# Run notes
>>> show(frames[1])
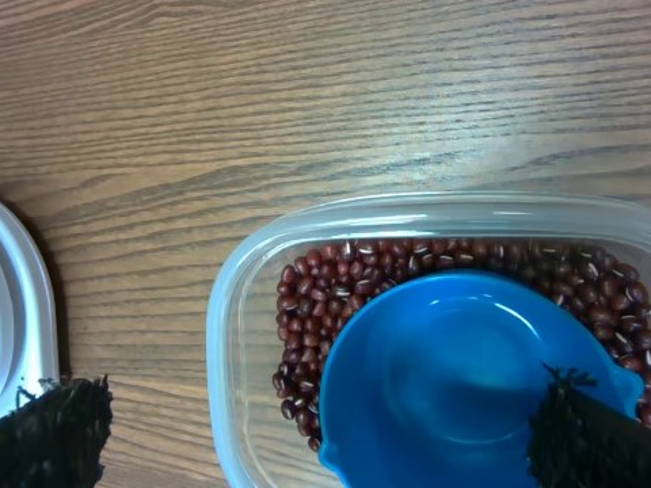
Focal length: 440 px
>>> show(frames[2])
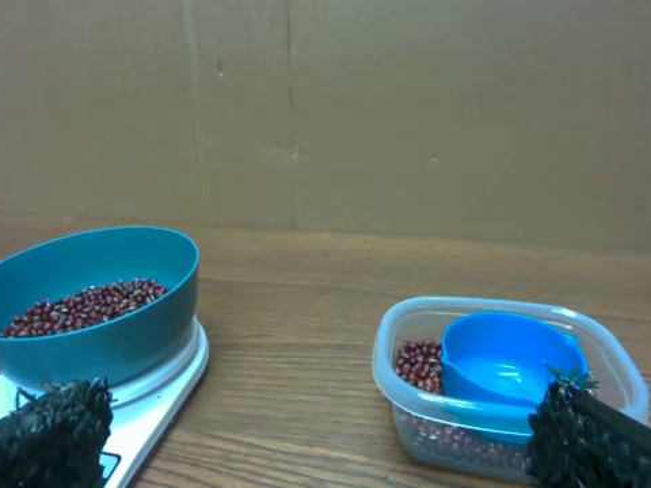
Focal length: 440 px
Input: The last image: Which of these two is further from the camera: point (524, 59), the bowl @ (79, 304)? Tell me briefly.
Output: Comparing point (524, 59) with the bowl @ (79, 304), the object at greater depth is point (524, 59).
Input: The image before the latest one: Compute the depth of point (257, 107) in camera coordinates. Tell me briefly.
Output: Seen from the camera, point (257, 107) lies at a depth of 0.220m.
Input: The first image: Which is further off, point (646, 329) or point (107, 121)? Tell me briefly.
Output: Between point (646, 329) and point (107, 121), the one lying at greater depth is point (107, 121).
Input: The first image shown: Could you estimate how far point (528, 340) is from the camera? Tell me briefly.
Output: From the lens, point (528, 340) is about 0.134m away.
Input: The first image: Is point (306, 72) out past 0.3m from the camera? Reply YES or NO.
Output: NO
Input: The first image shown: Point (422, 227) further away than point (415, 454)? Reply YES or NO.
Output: NO
